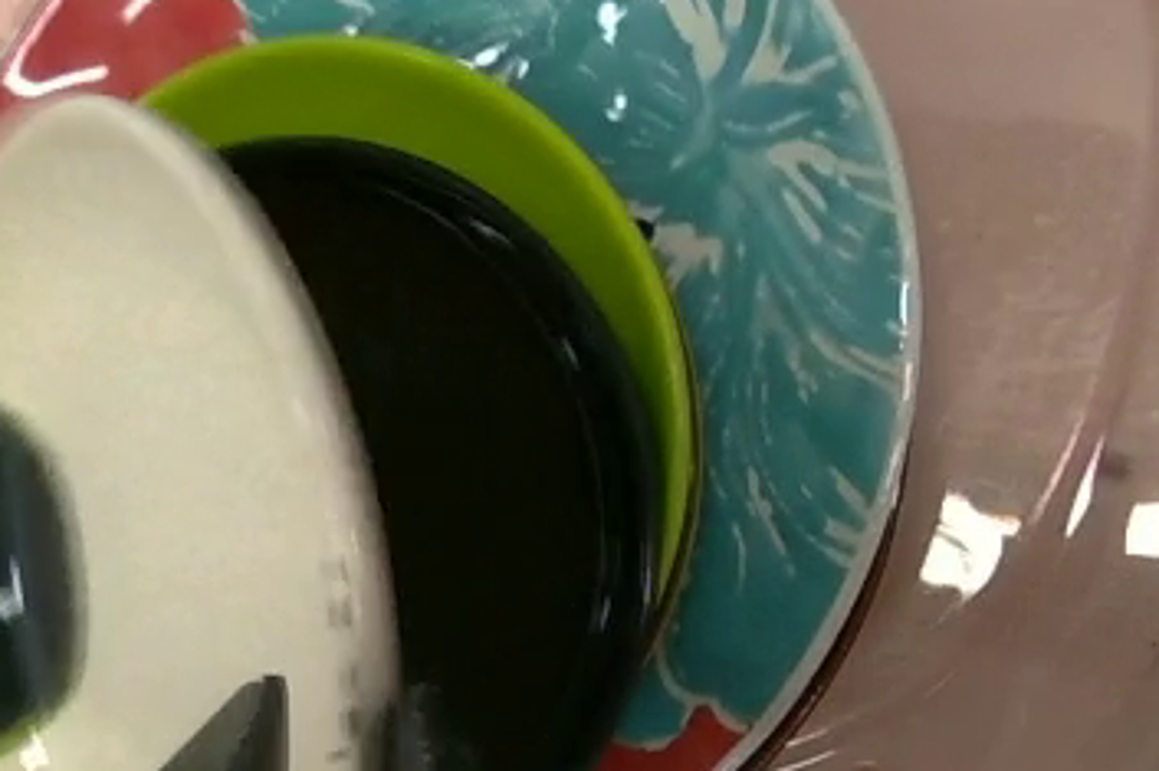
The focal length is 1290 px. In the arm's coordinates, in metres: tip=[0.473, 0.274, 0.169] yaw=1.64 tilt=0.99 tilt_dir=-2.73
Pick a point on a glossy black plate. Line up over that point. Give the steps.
Glossy black plate: pixel (474, 457)
Where the gripper would land: (364, 712)
Offset right in the picture: about -0.013 m (measured in the arm's xy plane; from this camera angle, the point appears right of the landing spot)
Offset up in the picture: about 0.038 m
Picture right, in the arm's axes = (cos(yaw), sin(yaw)) = (cos(1.64), sin(1.64)) = (-0.069, 0.998)
Picture up, in the arm's axes = (-sin(yaw), cos(yaw)) = (-0.998, -0.069)
Move = offset right * picture right + offset up * picture up = -0.013 * (-0.069, 0.998) + 0.038 * (-0.998, -0.069) = (-0.037, -0.016) m
Target = tip + move = (0.473, 0.274) + (-0.037, -0.016) = (0.436, 0.258) m
Length of the move = sqrt((-0.037)^2 + (-0.016)^2) = 0.040 m
Already lined up (within 0.02 m)? 0.040 >= 0.02, so no
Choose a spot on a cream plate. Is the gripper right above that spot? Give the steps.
Cream plate: pixel (165, 493)
Where the gripper would land: (364, 712)
Offset right in the picture: about -0.047 m
Offset up in the picture: about 0.029 m
Picture right, in the arm's axes = (cos(yaw), sin(yaw)) = (cos(1.64), sin(1.64)) = (-0.069, 0.998)
Picture up, in the arm's axes = (-sin(yaw), cos(yaw)) = (-0.998, -0.069)
Move = offset right * picture right + offset up * picture up = -0.047 * (-0.069, 0.998) + 0.029 * (-0.998, -0.069) = (-0.026, -0.049) m
Target = tip + move = (0.473, 0.274) + (-0.026, -0.049) = (0.447, 0.225) m
Length of the move = sqrt((-0.026)^2 + (-0.049)^2) = 0.055 m
Lined up (within 0.02 m)? 0.055 >= 0.02, so no
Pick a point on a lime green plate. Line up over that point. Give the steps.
Lime green plate: pixel (458, 113)
Where the gripper would land: (364, 712)
Offset right in the picture: about -0.017 m (measured in the arm's xy plane; from this camera angle, the point appears right of the landing spot)
Offset up in the picture: about 0.099 m
Picture right, in the arm's axes = (cos(yaw), sin(yaw)) = (cos(1.64), sin(1.64)) = (-0.069, 0.998)
Picture up, in the arm's axes = (-sin(yaw), cos(yaw)) = (-0.998, -0.069)
Move = offset right * picture right + offset up * picture up = -0.017 * (-0.069, 0.998) + 0.099 * (-0.998, -0.069) = (-0.098, -0.024) m
Target = tip + move = (0.473, 0.274) + (-0.098, -0.024) = (0.375, 0.250) m
Length of the move = sqrt((-0.098)^2 + (-0.024)^2) = 0.101 m
Already lined up (within 0.02 m)? 0.101 >= 0.02, so no
